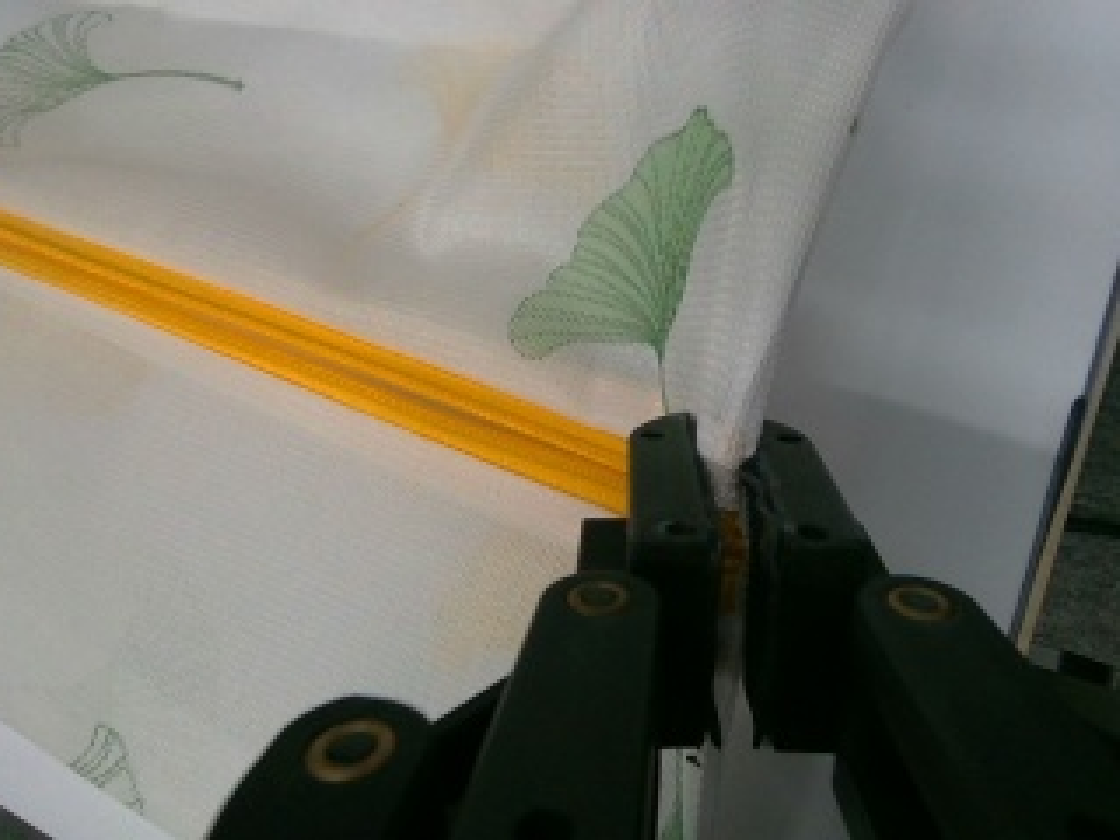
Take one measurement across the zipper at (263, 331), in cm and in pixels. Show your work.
Physical size ≈ 1.3 cm
Opposite edges: (249, 367), (274, 305)
Size in the image = √((274 − 249)² + (367 − 305)²) = 67 px
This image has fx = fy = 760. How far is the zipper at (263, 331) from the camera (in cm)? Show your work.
Distance from the camera = focal length × physical size ÷ size in the image = 760 × 1.3 ÷ 67 = 14.7 cm
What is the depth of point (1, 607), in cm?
16.4
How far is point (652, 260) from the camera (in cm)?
11.4
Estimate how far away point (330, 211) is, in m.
0.150
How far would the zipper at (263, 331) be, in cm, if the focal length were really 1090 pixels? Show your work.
Distance from the camera = focal length × physical size ÷ size in the image = 1090 × 1.3 ÷ 67 = 21.1 cm
